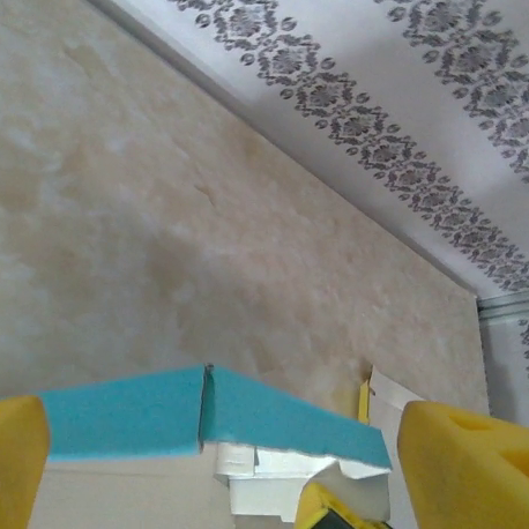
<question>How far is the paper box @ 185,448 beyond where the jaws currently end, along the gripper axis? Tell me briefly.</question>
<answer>1.4 inches in the pointing direction.</answer>
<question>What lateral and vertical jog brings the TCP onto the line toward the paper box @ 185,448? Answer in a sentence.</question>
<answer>The offset is 0.5 inches left and 1.9 inches down.</answer>
